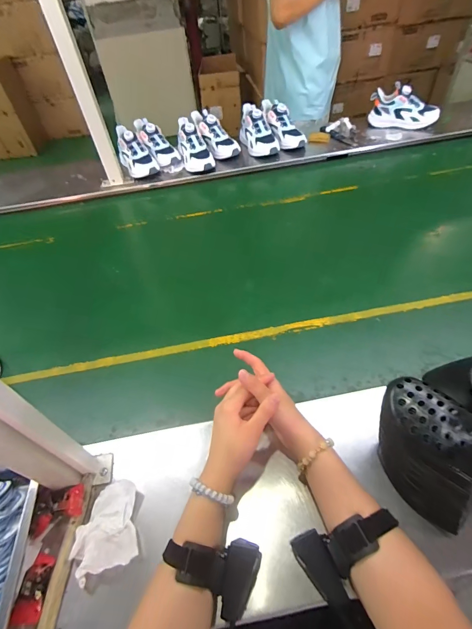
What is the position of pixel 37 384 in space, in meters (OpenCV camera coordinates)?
(-0.368, 0.129, 0.614)

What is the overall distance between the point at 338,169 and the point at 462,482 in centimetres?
98.0

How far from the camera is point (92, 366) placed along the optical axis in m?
0.653

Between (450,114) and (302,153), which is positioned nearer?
(302,153)

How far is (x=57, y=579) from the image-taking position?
0.393 metres

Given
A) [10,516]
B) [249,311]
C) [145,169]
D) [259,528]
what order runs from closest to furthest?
[10,516] → [259,528] → [249,311] → [145,169]

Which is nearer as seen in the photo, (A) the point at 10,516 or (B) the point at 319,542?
(B) the point at 319,542

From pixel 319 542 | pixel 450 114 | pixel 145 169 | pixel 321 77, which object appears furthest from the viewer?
pixel 450 114

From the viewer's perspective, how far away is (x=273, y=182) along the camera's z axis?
1128mm

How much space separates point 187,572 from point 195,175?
40.44 inches

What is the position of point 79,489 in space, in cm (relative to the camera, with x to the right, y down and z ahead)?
(-21.0, 23.5, 44.6)

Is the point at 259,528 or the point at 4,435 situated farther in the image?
the point at 259,528

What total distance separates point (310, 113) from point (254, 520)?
4.295 feet

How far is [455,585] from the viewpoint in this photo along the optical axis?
734 millimetres

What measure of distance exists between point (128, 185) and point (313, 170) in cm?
60.7

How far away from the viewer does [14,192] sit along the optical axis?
1.093 metres

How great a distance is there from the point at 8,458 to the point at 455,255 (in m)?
0.946

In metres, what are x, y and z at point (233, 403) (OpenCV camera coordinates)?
(-0.003, 0.114, 0.427)

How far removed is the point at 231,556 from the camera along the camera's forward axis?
1.197ft

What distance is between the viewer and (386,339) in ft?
2.020

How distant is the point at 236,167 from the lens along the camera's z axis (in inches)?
42.84

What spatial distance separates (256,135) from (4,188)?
83.8 centimetres

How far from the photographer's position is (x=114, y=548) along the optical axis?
402mm
